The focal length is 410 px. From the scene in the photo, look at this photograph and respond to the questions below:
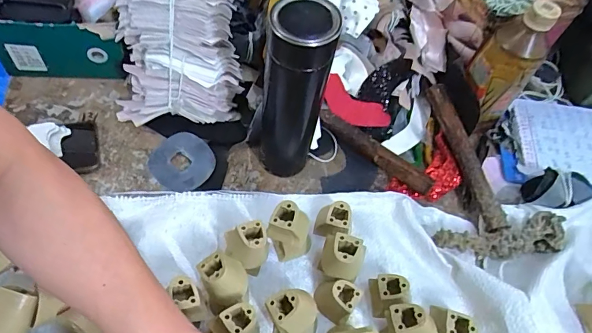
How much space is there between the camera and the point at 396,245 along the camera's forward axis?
1.653ft

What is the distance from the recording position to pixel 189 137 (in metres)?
0.539

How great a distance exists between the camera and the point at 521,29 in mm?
509

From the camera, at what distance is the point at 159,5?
1.531 ft

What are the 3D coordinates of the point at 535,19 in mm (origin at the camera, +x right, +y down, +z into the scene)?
(259, -159, 489)

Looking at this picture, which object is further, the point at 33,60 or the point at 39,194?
the point at 33,60

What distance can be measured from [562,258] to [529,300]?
0.340 ft

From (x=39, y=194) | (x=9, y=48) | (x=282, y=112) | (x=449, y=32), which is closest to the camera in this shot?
(x=39, y=194)

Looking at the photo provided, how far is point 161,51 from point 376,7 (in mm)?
278

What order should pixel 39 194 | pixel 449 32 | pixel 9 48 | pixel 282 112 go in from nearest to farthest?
pixel 39 194 < pixel 282 112 < pixel 9 48 < pixel 449 32

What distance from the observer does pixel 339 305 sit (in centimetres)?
42.8

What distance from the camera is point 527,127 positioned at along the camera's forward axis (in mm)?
631

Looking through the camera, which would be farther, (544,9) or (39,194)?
(544,9)

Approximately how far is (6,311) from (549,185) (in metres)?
0.628

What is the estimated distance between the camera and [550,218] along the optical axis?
0.514 meters

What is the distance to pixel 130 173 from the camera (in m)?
0.507

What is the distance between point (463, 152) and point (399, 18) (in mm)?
206

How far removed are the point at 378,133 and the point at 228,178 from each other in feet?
0.705

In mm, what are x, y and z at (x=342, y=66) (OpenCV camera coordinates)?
(61, -134, 576)

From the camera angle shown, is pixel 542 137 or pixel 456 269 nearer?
pixel 456 269

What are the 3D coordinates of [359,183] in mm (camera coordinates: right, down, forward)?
(80, 23, 540)

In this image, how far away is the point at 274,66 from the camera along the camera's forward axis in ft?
1.287

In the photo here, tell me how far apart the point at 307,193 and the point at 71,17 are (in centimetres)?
38.9
